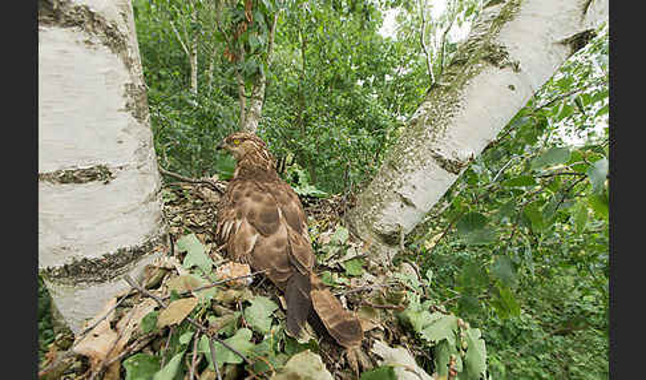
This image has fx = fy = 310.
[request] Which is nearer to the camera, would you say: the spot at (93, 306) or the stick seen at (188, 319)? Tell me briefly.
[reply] Should be the stick seen at (188, 319).
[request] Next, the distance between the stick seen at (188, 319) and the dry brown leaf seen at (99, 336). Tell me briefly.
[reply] 163 mm
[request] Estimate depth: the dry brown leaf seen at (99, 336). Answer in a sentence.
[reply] It's about 499 mm away.
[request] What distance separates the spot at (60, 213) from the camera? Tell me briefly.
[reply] Depth: 516 mm.
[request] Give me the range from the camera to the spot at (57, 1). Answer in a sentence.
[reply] That's 458 mm.
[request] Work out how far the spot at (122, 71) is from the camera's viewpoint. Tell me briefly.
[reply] Close to 528 mm.
